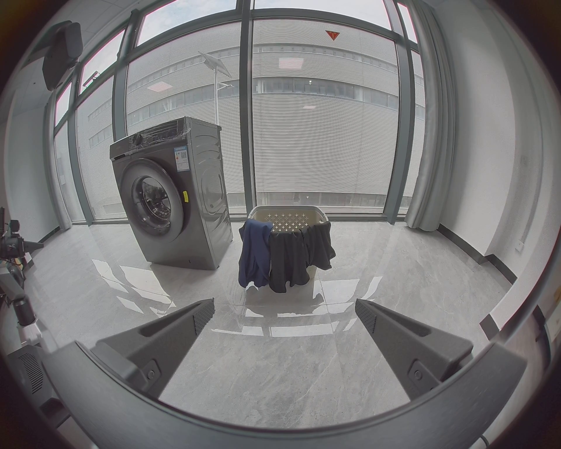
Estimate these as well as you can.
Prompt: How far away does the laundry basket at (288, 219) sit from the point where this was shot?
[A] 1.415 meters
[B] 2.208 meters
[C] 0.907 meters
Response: C

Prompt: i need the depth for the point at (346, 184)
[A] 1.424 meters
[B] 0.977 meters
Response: A

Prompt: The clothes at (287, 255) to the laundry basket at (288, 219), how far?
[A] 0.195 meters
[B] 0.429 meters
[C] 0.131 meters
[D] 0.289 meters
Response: D

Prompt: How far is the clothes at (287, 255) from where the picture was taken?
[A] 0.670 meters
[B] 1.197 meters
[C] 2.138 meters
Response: A

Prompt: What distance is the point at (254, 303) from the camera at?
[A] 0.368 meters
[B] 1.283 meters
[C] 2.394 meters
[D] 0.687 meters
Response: D

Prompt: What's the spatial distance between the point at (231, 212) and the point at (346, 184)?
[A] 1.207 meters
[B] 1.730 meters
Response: A

